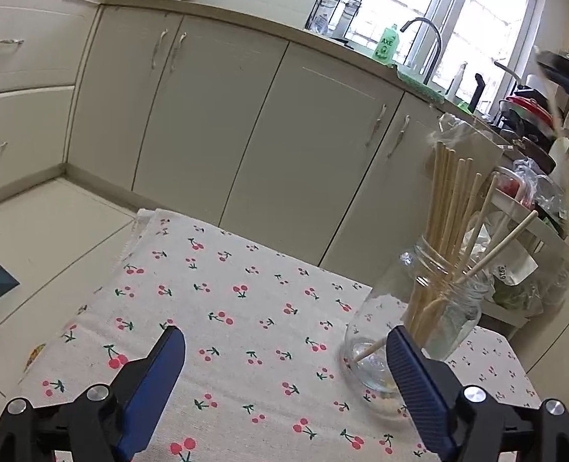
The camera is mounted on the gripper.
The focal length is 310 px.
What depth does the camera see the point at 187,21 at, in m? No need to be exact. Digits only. 0.80
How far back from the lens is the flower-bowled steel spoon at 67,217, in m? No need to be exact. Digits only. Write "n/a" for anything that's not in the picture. n/a
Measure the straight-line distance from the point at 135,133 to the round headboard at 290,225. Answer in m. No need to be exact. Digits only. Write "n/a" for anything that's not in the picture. n/a
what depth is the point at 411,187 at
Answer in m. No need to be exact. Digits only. 0.91
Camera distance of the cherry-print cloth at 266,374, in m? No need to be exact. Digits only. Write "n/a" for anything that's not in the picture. 0.20
